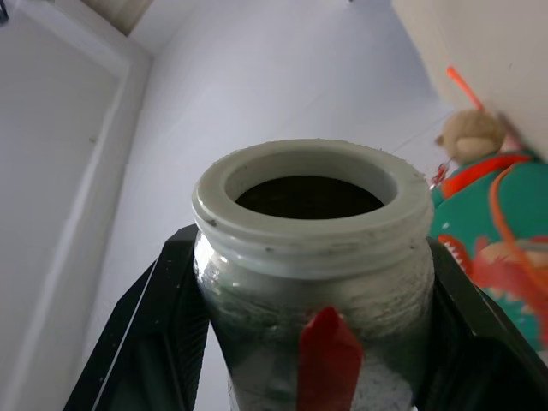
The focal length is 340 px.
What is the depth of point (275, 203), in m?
0.075
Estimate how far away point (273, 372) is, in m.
0.063
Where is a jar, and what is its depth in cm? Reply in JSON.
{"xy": [269, 270], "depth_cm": 5.7}
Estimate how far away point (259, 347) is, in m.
0.062
